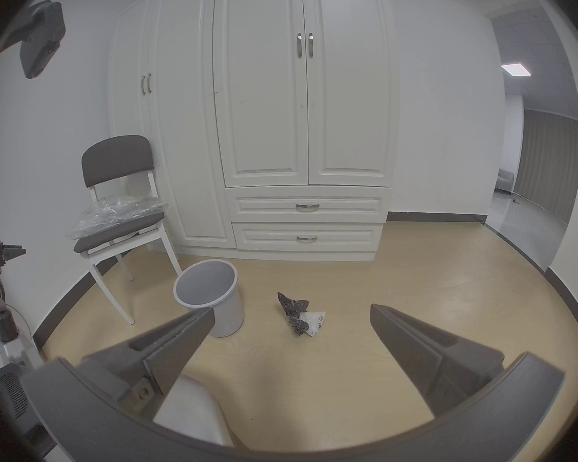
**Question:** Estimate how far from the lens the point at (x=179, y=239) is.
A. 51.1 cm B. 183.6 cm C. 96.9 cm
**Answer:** C. 96.9 cm

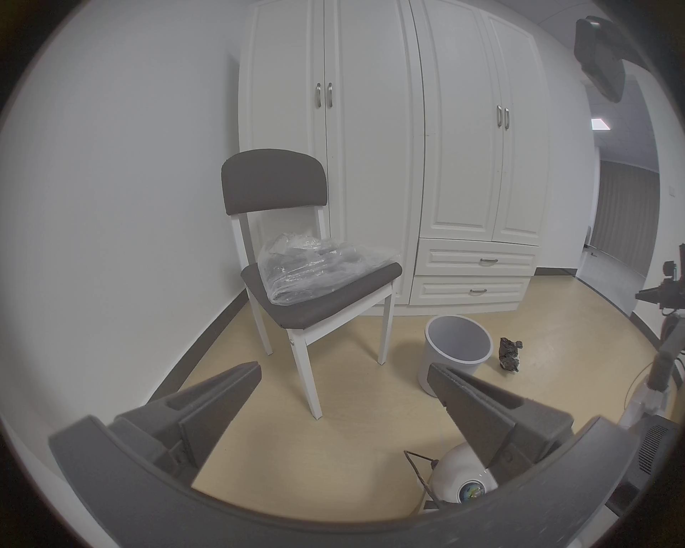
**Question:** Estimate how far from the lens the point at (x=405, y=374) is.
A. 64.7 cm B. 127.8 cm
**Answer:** A. 64.7 cm

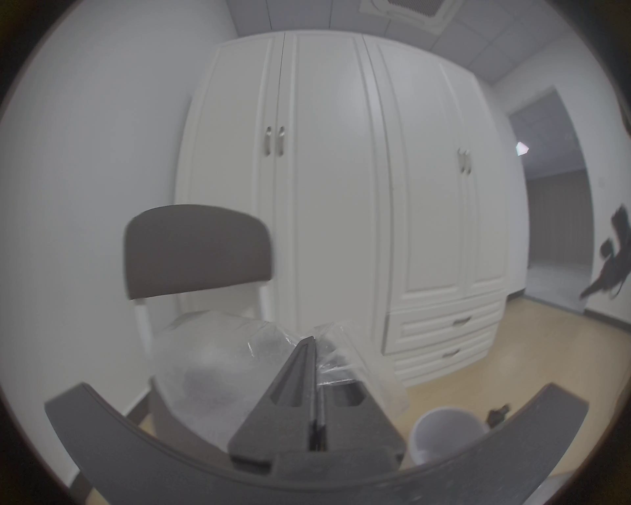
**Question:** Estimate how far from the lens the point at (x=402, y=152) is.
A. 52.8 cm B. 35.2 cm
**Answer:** A. 52.8 cm

